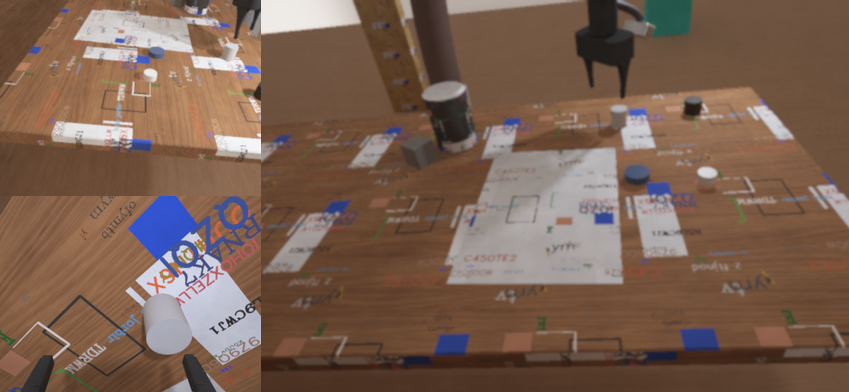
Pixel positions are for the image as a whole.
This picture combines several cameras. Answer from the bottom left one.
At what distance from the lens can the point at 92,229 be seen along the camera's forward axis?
128 millimetres

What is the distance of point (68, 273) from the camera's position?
141 mm

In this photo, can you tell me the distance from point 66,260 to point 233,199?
0.113m

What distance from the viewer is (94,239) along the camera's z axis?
13.1 centimetres

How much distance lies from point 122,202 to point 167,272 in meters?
0.055

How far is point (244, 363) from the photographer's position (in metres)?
0.184

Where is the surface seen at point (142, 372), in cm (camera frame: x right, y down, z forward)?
(1.1, 7.7, 18.9)

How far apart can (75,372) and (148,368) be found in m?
0.071

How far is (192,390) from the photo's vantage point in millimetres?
92

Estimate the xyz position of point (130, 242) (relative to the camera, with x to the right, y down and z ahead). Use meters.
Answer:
(0.000, -0.034, 0.132)

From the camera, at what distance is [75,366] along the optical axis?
184mm

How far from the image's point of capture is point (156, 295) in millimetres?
148

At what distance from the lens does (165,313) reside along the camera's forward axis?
4.93 inches
